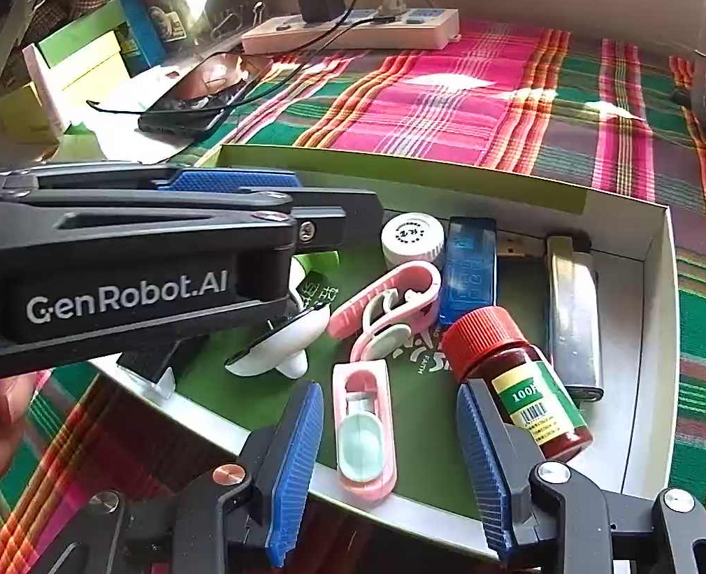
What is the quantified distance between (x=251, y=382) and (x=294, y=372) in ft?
0.073

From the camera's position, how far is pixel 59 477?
16.0 cm

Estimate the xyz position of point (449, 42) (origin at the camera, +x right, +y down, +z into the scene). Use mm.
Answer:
(96, -252, 385)

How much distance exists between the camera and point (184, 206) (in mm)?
84

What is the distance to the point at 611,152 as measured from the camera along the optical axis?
0.754ft

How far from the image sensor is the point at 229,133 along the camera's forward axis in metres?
0.329

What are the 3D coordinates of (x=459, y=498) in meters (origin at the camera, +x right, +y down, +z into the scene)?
(0.035, 0.071, 0.129)

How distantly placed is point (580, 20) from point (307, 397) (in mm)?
513

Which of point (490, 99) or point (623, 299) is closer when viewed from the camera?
point (623, 299)

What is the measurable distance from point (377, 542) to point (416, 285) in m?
0.100

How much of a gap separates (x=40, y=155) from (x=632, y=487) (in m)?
0.683

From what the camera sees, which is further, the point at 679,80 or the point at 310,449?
the point at 679,80

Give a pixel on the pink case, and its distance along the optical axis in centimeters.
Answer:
(365, 431), 12.9 centimeters

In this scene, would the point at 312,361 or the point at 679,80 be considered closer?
the point at 312,361

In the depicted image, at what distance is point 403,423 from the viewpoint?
0.495 ft

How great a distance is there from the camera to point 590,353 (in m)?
0.140

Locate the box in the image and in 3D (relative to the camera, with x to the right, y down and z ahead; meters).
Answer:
[658,305], at (0.117, 0.007, 0.135)

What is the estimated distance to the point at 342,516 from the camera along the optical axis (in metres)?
0.135

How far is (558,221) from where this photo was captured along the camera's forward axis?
17.8cm
